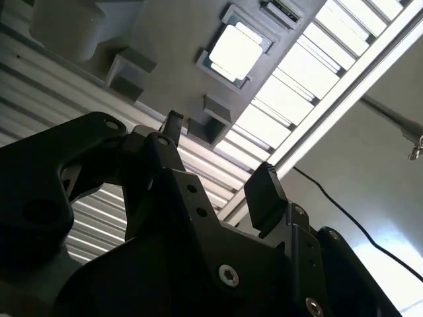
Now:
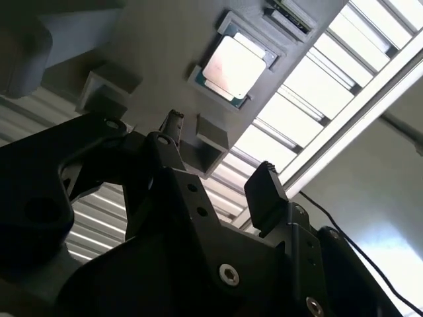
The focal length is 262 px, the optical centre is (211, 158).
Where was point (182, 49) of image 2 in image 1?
[192, 37]
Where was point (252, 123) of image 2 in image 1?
[251, 102]
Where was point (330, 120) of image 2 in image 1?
[320, 100]
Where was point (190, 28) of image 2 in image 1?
[198, 18]
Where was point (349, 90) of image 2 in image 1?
[336, 73]
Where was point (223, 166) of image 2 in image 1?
[225, 142]
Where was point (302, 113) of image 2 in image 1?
[295, 93]
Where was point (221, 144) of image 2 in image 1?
[225, 118]
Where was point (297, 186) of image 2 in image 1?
[291, 162]
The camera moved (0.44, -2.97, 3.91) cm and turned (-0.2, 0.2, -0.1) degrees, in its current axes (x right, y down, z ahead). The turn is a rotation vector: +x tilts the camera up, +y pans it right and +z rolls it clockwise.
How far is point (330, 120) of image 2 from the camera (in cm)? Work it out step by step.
Same point in image 1: (320, 100)
Lens distortion: small
Corrected for the turn = (320, 100) rotated by (0.2, -0.2, 0.1) degrees = (319, 99)
Parallax in y = 99 - 120 = -21 px
Pixels from centre = 99 - 158 = -59 px
Depth = (focal length · move down - pixels from centre · move ahead) / parallax = (262 · (-2.97) - (-59) · 3.91) / (-21) = (-778.14 - (-230.69)) / (-21) = -547.45 / (-21) = 26.1 cm
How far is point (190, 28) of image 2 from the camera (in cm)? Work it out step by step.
Same point in image 1: (198, 18)
Lens distortion: small
Corrected for the turn = (198, 18) rotated by (0.2, -0.2, 0.1) degrees = (197, 17)
Parallax in y = 17 - 28 = -11 px
Pixels from centre = 17 - 158 = -141 px
Depth = (focal length · move down - pixels from centre · move ahead) / parallax = (262 · (-2.97) - (-141) · 3.91) / (-11) = (-778.14 - (-551.31)) / (-11) = -226.83 / (-11) = 20.6 cm
